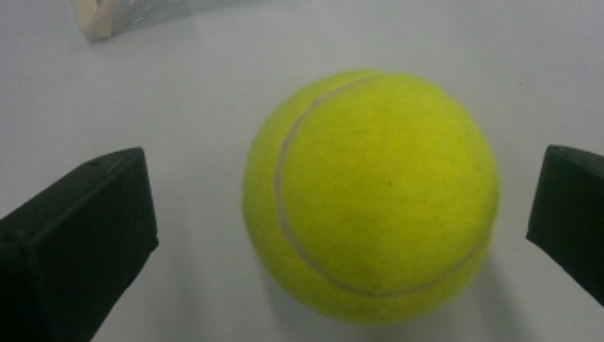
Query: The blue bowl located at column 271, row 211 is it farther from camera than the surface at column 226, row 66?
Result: This image doesn't seem to have a blue bowl in it.
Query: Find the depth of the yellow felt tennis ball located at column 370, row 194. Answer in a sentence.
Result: The camera is 0.075m from the yellow felt tennis ball located at column 370, row 194.
